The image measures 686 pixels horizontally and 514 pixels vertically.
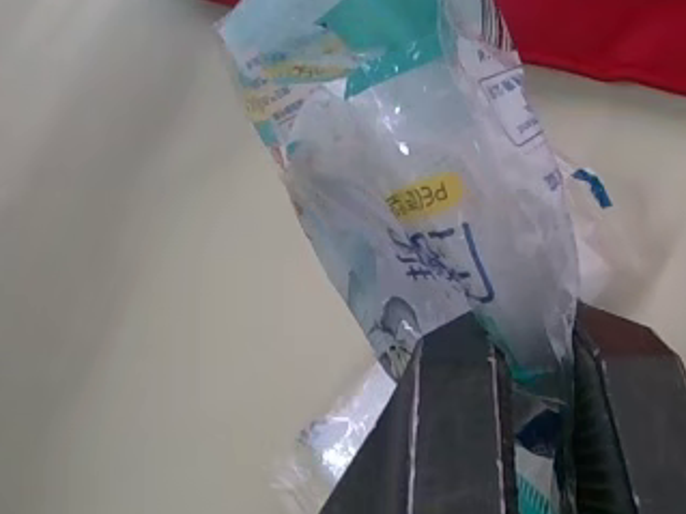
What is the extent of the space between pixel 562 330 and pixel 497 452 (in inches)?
1.01

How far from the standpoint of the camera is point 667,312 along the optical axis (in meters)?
0.195

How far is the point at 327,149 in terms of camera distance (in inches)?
4.10

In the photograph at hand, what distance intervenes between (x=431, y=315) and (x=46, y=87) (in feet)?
1.082

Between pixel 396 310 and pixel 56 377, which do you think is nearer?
pixel 396 310

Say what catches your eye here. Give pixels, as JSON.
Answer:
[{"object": "clear packet", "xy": [409, 140]}]

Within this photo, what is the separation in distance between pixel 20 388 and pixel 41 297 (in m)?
0.035

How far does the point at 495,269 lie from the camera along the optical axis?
0.090 m

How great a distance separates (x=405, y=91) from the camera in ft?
0.315

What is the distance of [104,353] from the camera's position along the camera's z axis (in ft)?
0.995

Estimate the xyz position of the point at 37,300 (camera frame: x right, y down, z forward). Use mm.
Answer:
(-116, 17, 335)

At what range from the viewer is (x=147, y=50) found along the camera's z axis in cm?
36.0

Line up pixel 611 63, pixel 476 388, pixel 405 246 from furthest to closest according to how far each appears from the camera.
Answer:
pixel 611 63, pixel 405 246, pixel 476 388

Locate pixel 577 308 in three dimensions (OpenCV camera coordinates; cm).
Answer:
(2.6, 0.6, 9.1)

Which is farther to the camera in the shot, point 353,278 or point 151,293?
point 151,293

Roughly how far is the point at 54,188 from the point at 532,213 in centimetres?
30.1

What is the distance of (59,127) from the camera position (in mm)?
372

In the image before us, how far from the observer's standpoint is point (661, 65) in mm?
215
